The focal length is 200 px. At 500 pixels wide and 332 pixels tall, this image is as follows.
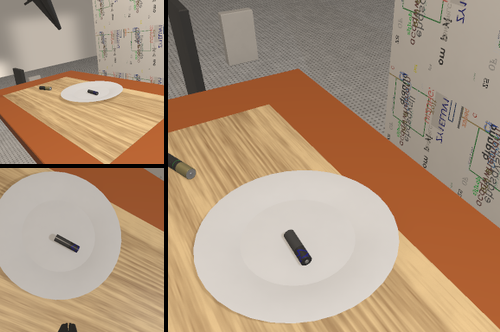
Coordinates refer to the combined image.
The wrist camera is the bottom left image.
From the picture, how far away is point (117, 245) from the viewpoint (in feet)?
1.361

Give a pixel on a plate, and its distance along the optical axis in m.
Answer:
(37, 229), 0.394 m

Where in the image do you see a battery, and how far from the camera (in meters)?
[66,243], 0.388 meters

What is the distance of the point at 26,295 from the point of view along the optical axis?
36.9 centimetres

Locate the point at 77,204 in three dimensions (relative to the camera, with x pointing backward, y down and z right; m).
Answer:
(-0.422, -0.091, -0.010)

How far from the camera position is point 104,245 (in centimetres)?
41.3

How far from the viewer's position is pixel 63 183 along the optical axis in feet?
1.366

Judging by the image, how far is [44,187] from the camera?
16.03 inches

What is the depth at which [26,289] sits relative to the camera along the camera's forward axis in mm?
357

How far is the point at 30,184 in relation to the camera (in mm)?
400

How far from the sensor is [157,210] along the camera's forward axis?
47.1 centimetres
